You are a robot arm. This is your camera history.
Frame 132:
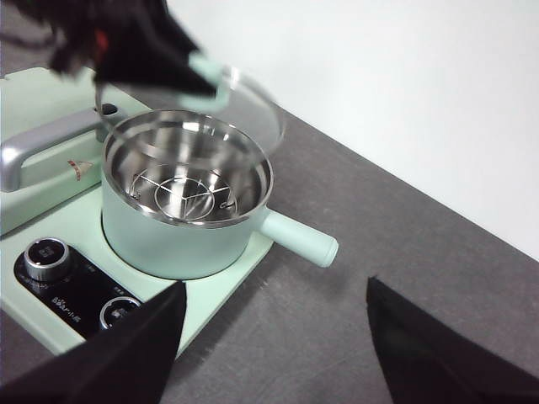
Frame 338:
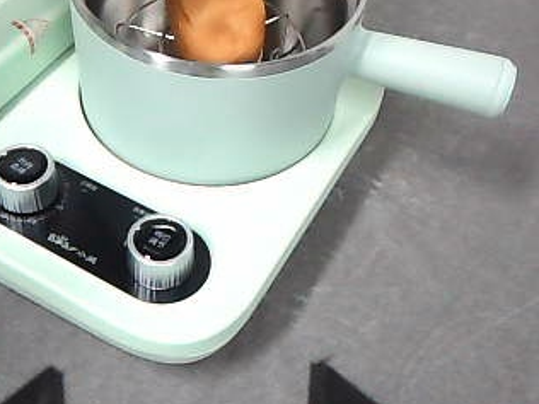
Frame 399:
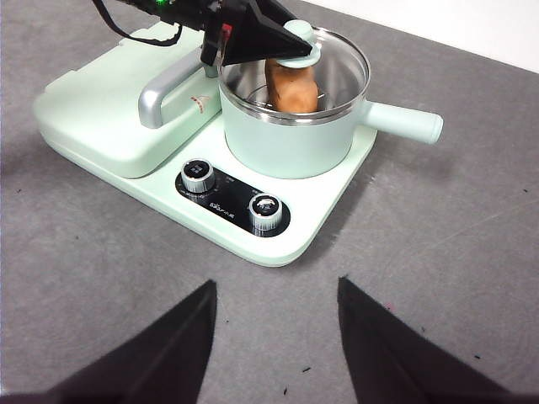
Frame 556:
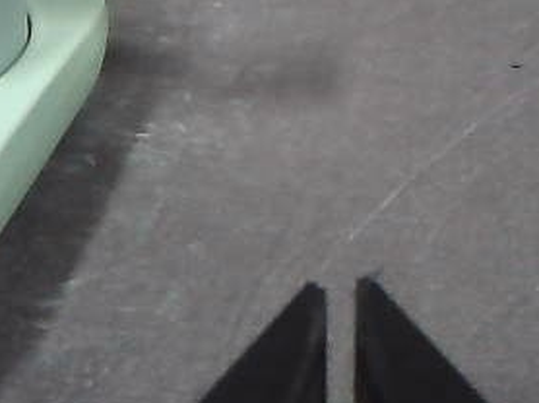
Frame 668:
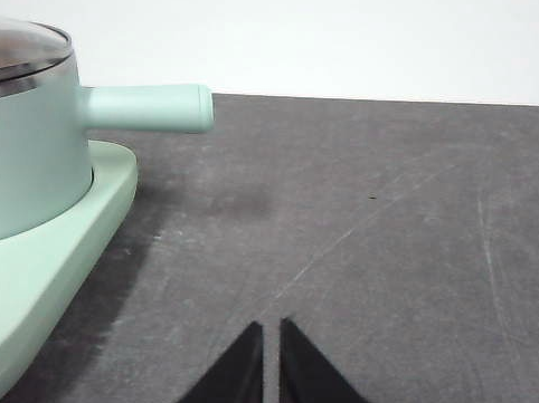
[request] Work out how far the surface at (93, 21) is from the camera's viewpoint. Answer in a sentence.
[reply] The camera is 68.8 centimeters from the surface at (93, 21).
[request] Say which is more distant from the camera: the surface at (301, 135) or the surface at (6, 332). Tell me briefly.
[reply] Looks like the surface at (301, 135).
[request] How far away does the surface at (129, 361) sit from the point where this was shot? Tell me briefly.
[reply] 28.0 centimeters, roughly.
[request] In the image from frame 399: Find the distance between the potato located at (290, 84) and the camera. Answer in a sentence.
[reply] It's 39.2 centimeters away.
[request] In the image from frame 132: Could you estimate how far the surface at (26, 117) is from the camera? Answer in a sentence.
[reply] That's 39.8 centimeters.
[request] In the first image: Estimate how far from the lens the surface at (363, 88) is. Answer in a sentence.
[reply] The surface at (363, 88) sits about 66.6 centimeters away.
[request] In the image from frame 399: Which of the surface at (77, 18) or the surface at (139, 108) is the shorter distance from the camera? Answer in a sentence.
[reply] Pretty sure it's the surface at (139, 108).
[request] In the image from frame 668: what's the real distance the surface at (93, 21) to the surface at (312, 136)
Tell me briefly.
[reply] roughly 34.7 centimeters
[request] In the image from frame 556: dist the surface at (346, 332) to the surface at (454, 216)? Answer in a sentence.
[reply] I get 7.8 centimeters.
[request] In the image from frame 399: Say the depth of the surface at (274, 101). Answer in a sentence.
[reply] That's 41.6 centimeters.
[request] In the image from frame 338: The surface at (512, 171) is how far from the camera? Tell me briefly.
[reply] 53.0 centimeters or so.
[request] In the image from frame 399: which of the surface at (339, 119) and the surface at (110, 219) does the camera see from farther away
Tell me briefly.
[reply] Farther: the surface at (110, 219)
